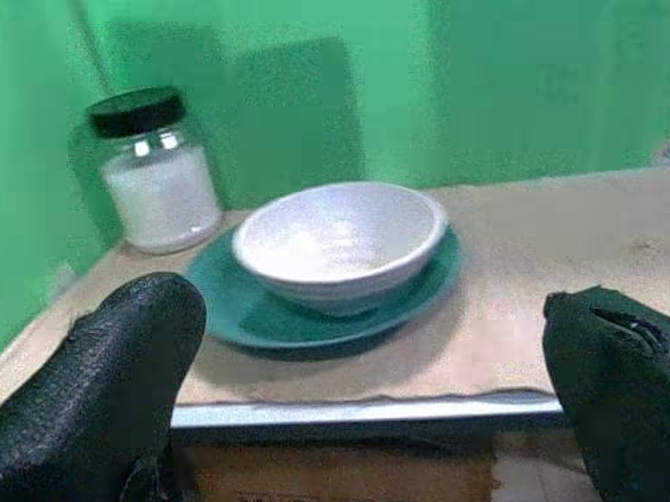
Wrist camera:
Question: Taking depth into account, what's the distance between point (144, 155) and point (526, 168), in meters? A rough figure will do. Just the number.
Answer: 0.38

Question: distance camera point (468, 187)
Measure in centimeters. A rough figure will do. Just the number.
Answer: 58

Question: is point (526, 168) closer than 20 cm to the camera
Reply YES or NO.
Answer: NO.

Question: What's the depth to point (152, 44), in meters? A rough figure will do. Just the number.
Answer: 0.54

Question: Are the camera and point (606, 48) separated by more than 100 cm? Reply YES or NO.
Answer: NO.

